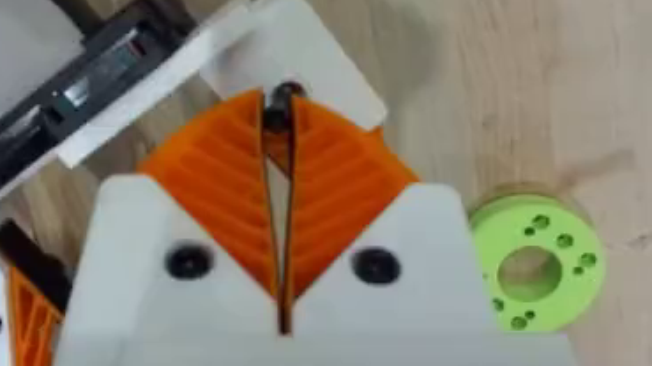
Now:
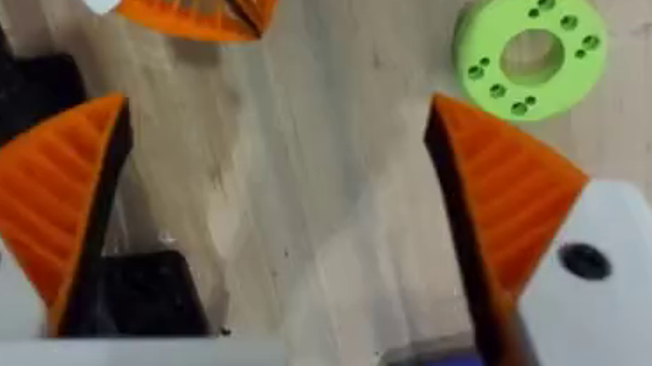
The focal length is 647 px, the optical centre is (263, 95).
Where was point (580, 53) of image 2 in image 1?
[577, 270]
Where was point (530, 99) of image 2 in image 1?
[530, 314]
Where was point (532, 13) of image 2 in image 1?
[528, 231]
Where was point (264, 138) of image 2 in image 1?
hidden
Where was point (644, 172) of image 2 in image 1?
out of view
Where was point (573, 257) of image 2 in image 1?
on the gripper
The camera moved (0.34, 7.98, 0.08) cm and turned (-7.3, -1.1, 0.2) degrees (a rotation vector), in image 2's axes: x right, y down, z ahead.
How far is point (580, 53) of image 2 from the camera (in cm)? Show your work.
Same point in image 1: (577, 270)
Lens distortion: small
Without the rotation = (577, 270) rotated by (7.3, 1.1, -0.2) degrees = (585, 184)
Disparity in y = 184 - 53 = 131 px
Pixels from centre = 184 - 95 = 89 px
Depth = (focal length * move down - pixels from centre * move ahead) / disparity = (647 * 7.98 - 89 * 0.08) / 131 = (5163.06 - 7.12) / 131 = 5155.94 / 131 = 39.4 cm
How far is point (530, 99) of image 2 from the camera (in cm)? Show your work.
Same point in image 1: (530, 314)
Lens distortion: small
Without the rotation = (530, 314) rotated by (7.3, 1.1, -0.2) degrees = (536, 226)
Disparity in y = 226 - 99 = 127 px
Pixels from centre = 226 - 95 = 131 px
Depth = (focal length * move down - pixels from centre * move ahead) / disparity = (647 * 7.98 - 131 * 0.08) / 127 = (5163.06 - 10.48) / 127 = 5152.58 / 127 = 40.6 cm
